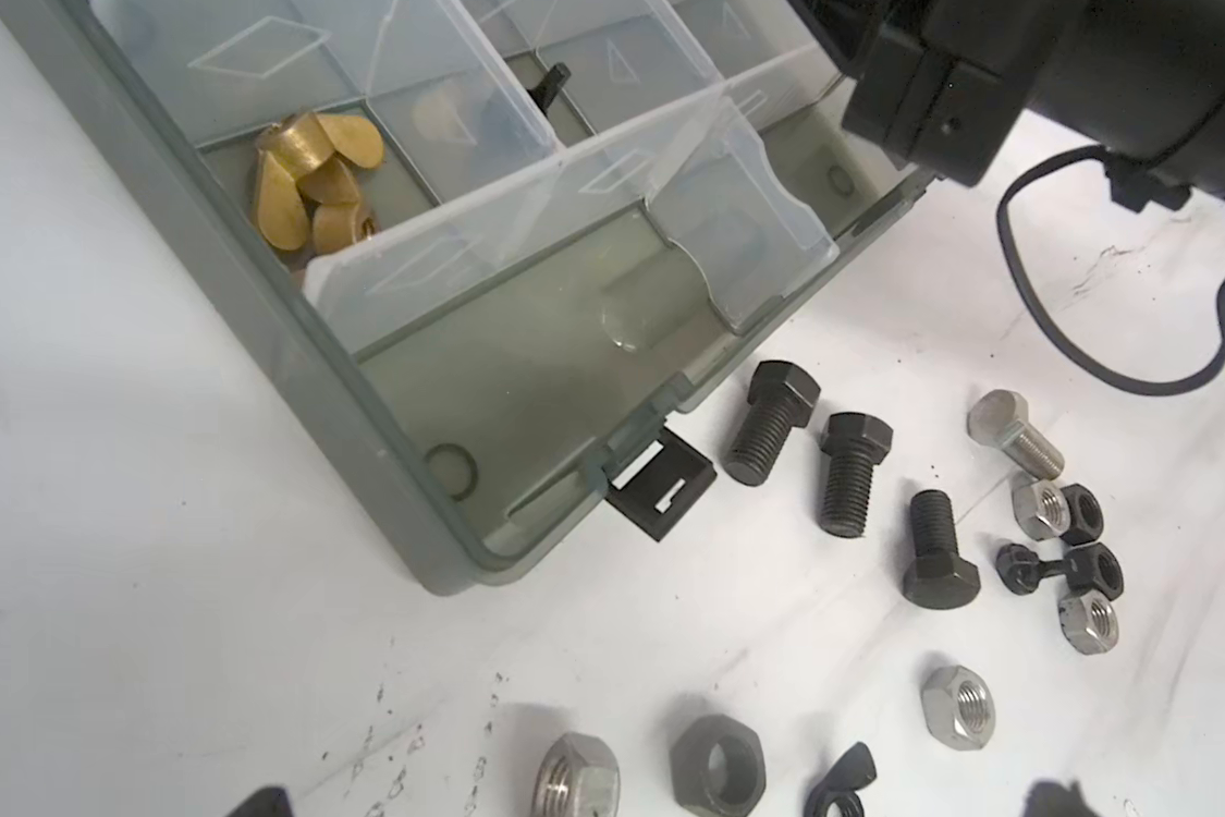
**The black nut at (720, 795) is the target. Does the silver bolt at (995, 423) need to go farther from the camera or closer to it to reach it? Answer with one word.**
Closer.

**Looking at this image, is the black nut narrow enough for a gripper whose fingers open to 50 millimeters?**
Yes.

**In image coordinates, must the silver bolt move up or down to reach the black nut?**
Down.

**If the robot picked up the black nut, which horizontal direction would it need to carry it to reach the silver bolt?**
Right.

